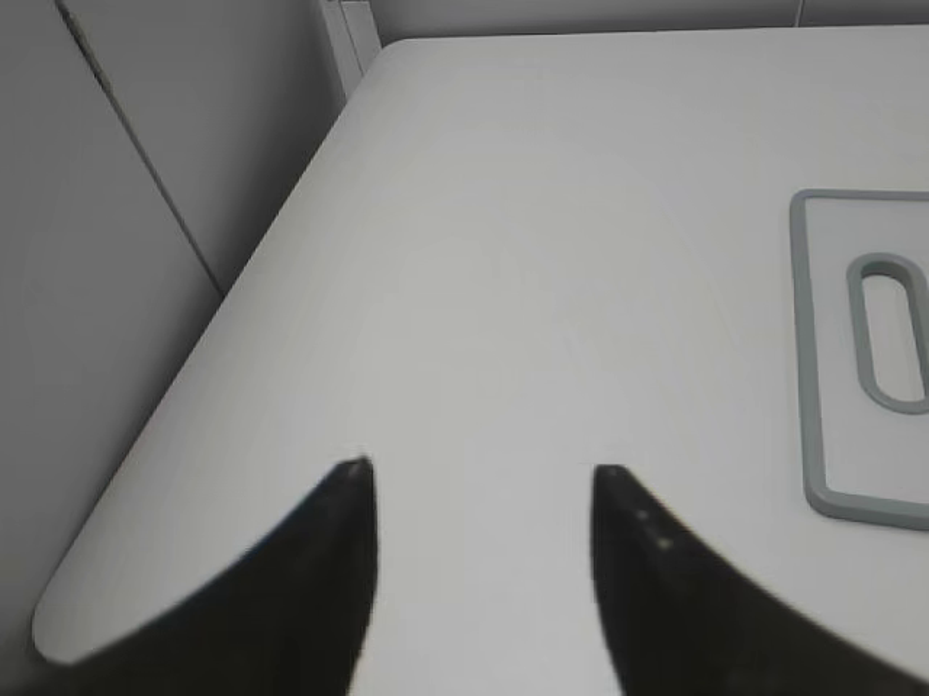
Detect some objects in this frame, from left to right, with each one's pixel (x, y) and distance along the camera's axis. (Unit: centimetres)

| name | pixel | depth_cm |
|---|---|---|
| white cutting board | [508, 268] | 47.0 |
| white cutting board | [870, 448] | 34.5 |

